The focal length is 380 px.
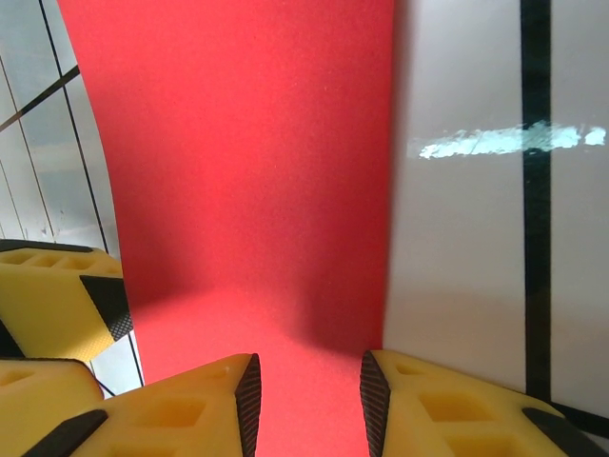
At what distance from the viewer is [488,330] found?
72 mm

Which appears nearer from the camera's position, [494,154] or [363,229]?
[494,154]

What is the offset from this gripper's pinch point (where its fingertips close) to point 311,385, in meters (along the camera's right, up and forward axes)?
(0.000, -0.010, 0.017)

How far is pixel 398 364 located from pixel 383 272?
0.020 metres

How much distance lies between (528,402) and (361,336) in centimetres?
3.8

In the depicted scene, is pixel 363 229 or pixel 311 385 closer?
pixel 363 229

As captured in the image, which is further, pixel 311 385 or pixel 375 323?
pixel 311 385

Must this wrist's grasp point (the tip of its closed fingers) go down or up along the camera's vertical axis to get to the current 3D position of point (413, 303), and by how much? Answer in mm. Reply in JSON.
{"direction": "up", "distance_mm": 19}

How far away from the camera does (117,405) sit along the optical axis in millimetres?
66

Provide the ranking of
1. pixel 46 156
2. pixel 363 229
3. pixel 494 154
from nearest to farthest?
1. pixel 494 154
2. pixel 363 229
3. pixel 46 156

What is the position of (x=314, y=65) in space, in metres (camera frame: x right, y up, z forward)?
(0.002, 0.036, 0.082)

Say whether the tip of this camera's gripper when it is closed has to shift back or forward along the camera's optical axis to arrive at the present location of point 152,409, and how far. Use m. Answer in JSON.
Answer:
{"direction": "back", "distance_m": 0.024}

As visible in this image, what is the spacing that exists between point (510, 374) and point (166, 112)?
0.374ft

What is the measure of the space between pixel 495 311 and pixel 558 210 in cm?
2.2

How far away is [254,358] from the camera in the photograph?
94mm

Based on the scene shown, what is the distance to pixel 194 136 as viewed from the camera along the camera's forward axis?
0.366ft

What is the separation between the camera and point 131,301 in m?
0.142

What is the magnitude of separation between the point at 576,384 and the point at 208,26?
113mm

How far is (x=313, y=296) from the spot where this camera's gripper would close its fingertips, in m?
0.019

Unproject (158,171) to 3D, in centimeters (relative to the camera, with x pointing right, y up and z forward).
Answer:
(-4.9, 2.0, 12.5)

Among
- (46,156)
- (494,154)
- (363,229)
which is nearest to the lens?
(494,154)

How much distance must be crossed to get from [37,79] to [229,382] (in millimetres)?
218

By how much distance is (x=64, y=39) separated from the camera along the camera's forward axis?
0.167m

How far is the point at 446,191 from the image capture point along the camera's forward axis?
0.070m

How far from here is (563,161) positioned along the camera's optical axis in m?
0.057

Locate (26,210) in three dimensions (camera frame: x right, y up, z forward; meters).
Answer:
(-0.227, 0.018, 0.303)

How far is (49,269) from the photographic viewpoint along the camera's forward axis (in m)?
0.138
